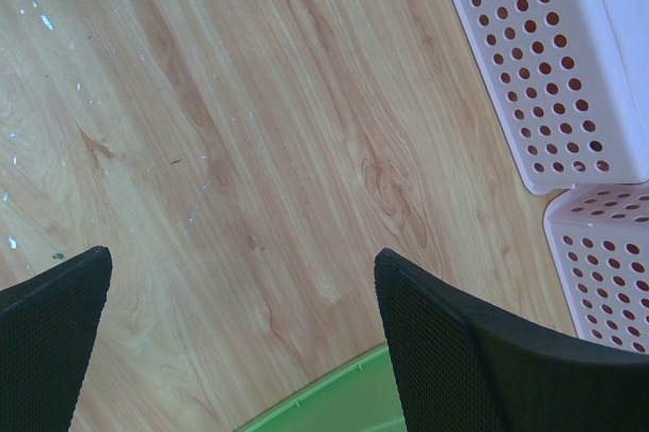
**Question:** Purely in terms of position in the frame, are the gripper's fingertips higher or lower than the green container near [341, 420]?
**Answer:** Higher

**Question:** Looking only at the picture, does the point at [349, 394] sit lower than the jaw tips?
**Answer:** Yes

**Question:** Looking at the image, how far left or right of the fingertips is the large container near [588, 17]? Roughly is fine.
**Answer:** Right by 20cm

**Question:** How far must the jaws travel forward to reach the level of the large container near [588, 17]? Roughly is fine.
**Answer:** 17cm

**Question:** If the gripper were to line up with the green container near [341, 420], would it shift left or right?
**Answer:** Right

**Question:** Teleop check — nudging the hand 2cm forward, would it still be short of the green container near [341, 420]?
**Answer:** No

